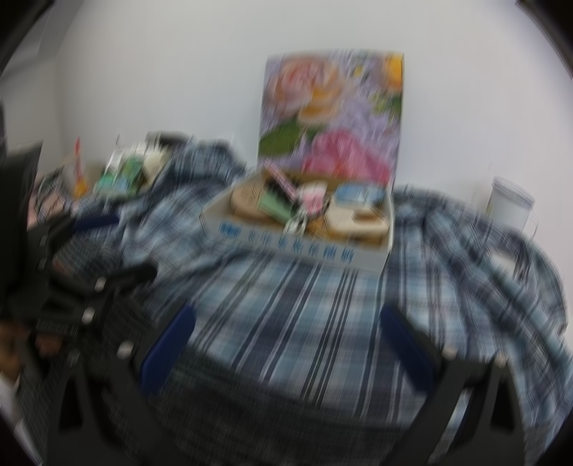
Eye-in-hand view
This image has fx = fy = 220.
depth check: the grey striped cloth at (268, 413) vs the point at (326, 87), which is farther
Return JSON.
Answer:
{"value": "point at (326, 87)"}
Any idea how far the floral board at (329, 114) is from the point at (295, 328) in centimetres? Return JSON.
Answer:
{"value_cm": 37.6}
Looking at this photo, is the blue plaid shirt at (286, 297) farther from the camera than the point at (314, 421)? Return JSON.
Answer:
{"value": true}
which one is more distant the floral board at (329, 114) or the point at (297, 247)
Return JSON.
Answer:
{"value": "floral board at (329, 114)"}
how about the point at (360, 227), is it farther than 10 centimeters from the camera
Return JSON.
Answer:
{"value": true}
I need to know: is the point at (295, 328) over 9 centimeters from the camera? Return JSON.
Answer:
{"value": true}
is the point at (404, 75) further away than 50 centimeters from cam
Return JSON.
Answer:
{"value": false}
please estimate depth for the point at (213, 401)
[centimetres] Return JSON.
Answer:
{"value_cm": 11.3}
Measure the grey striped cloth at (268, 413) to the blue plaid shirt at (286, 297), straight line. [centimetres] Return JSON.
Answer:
{"value_cm": 11.6}
